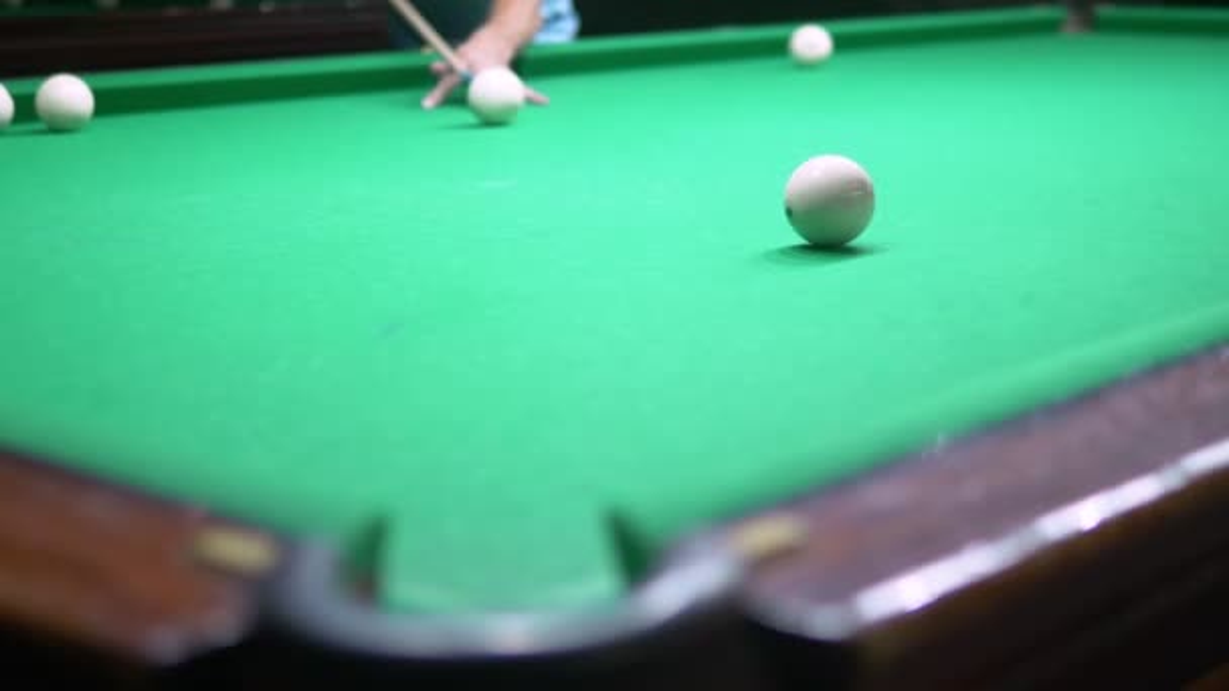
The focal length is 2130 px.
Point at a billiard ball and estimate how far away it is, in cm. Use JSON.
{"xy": [829, 201], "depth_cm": 158.0}
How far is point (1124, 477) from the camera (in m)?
1.19
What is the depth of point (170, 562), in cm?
112.8
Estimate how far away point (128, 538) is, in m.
1.15
